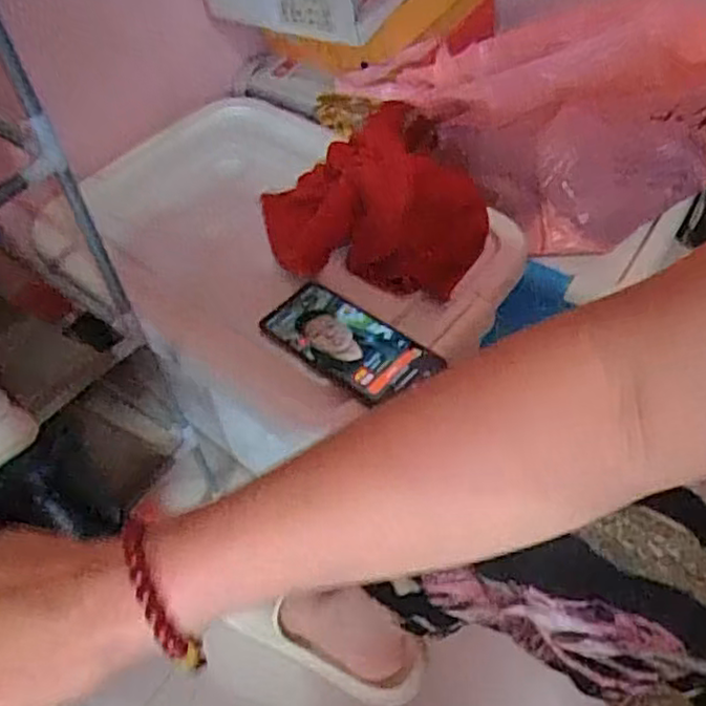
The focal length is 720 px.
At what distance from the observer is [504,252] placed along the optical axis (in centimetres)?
72.8

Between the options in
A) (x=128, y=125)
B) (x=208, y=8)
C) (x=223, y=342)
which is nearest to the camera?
(x=223, y=342)

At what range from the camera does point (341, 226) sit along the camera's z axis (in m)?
0.711

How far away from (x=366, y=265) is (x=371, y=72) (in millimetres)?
304

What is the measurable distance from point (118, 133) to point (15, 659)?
89.2 centimetres

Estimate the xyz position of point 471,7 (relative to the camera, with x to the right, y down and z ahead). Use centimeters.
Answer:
(16.4, -47.8, 98.8)

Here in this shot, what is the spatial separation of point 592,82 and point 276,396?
1.510ft

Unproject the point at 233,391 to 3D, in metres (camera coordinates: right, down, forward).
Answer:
(-0.104, 0.034, 0.621)

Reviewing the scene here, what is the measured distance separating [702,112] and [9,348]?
0.718 metres

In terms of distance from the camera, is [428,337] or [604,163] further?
[604,163]

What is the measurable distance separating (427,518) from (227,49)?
0.823 m

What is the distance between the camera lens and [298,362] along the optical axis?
63.7 centimetres

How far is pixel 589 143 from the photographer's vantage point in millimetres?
778

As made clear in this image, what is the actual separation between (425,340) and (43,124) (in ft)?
1.227

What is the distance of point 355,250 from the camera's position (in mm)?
713

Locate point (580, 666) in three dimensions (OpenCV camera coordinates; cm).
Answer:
(12.0, 16.5, 37.7)

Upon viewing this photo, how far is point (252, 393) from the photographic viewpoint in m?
0.619

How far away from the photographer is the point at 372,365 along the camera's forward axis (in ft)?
2.049

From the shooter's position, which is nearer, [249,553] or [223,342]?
[249,553]

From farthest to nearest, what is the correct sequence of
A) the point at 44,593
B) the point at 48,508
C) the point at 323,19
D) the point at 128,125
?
the point at 128,125 > the point at 323,19 > the point at 48,508 > the point at 44,593

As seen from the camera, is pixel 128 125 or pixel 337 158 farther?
pixel 128 125

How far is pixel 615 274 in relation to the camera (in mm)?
821

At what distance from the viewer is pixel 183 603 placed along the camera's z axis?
27.6 centimetres
